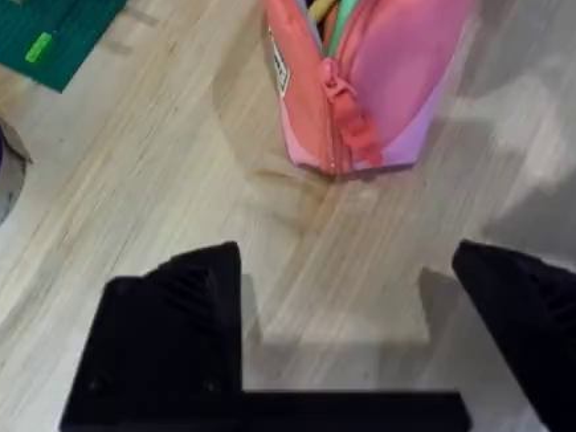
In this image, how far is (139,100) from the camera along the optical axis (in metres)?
0.326

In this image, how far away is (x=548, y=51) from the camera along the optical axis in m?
0.320

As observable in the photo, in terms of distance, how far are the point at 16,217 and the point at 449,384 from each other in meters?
0.281

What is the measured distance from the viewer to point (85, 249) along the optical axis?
0.966 feet

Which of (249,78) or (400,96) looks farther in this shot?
(249,78)

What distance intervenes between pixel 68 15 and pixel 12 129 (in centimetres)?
9.7

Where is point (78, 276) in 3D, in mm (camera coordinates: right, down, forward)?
(-130, 38, 289)

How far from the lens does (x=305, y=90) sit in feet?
0.817

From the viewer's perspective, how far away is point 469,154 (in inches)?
11.85

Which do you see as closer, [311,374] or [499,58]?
[311,374]

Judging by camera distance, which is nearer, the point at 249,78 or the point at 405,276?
the point at 405,276

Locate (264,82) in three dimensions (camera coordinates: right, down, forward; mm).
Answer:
(-16, -89, 324)

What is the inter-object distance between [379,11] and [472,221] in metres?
0.129

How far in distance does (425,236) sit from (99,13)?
27.8 cm

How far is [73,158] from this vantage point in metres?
0.315

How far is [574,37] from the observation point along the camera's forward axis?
1.055 ft

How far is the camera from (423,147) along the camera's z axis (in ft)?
0.997

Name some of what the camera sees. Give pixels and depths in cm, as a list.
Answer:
- bench (150,203): 30.2 cm
